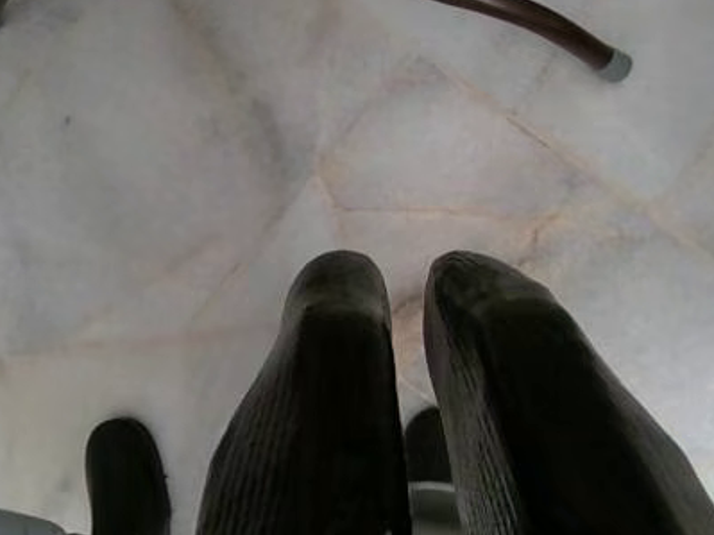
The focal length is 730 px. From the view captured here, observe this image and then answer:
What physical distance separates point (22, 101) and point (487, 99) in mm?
479

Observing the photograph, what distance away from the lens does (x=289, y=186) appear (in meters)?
0.675

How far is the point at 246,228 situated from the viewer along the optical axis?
0.675m

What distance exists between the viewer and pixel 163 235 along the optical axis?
0.685m

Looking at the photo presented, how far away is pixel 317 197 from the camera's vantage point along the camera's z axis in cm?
67.0

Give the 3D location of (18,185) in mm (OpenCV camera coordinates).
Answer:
(-351, -85, 712)

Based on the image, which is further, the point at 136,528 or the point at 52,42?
the point at 52,42

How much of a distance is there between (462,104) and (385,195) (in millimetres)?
111

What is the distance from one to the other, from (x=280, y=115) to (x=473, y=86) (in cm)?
18.4

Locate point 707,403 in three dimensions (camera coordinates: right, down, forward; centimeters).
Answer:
(28.6, 11.1, 61.5)

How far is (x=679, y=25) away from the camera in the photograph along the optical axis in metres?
0.651

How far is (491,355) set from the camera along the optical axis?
0.072 meters

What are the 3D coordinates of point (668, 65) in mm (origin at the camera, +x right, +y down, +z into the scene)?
(276, -181, 648)

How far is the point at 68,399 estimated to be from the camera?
26.54 inches

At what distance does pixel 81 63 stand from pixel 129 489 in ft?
1.408

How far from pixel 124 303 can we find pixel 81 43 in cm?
28.2

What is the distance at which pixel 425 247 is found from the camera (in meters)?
0.653

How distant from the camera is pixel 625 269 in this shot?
633 millimetres

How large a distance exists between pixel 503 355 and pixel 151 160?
673 mm
